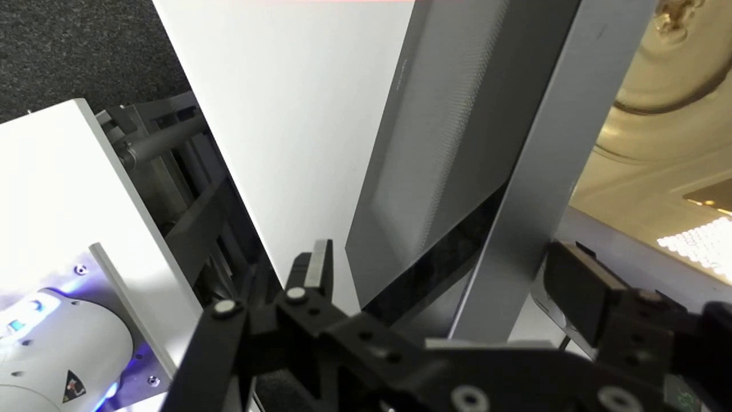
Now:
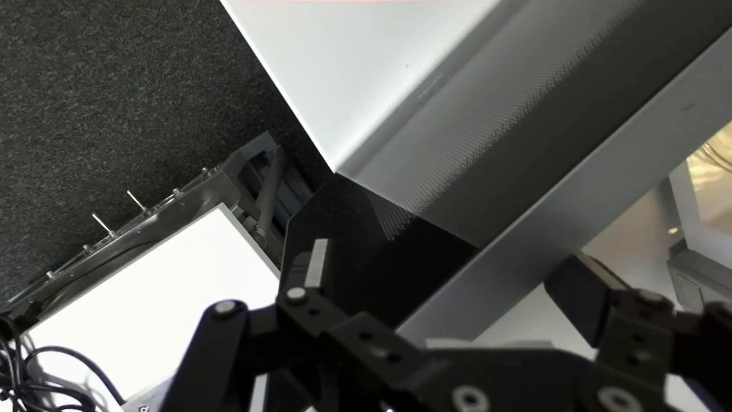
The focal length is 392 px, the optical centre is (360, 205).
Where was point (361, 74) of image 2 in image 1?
out of view
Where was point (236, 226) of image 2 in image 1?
[92, 128]
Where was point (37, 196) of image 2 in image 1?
out of view
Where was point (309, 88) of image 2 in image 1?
out of view
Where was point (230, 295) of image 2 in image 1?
[70, 206]
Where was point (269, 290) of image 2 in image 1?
[118, 211]
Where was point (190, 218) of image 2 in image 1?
hidden
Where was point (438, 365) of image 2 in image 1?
on the gripper
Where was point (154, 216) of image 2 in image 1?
hidden
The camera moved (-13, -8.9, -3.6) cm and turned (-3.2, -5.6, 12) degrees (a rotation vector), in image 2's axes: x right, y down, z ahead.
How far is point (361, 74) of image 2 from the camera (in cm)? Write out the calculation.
In image 1: out of view, so can't triangulate
Depth ≈ 36.0 cm
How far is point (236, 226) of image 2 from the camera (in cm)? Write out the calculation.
In image 1: (92, 128)
Lens distortion: small
Without the rotation = (92, 128) rotated by (3.2, 5.6, -12) degrees = (131, 161)
Shift in x = 131 − 236 = -105 px
Pixels from centre = 131 − 360 = -229 px
Depth = (focal length × move right − pixels from centre × move ahead) / shift = (392 × (-13) − (-229) × (-3.6)) / (-105) = (-5096 − 824.4) / (-105) = -5920.4 / (-105) = 56.4 cm
